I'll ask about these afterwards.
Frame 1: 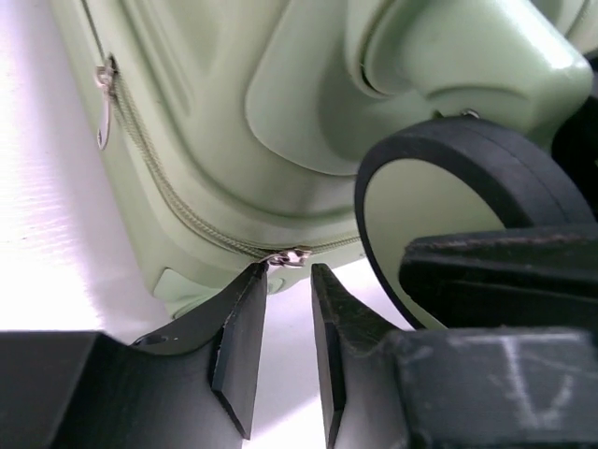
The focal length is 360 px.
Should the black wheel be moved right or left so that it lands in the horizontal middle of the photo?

left

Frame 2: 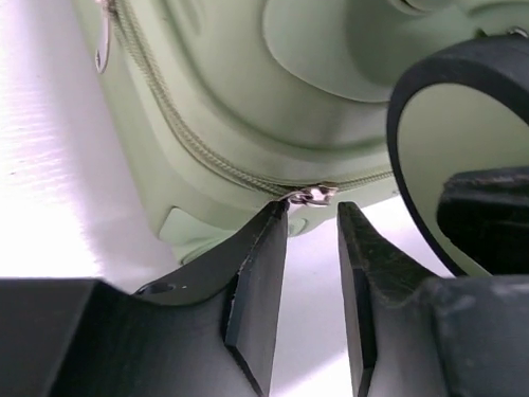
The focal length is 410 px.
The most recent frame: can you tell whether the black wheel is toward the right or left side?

right

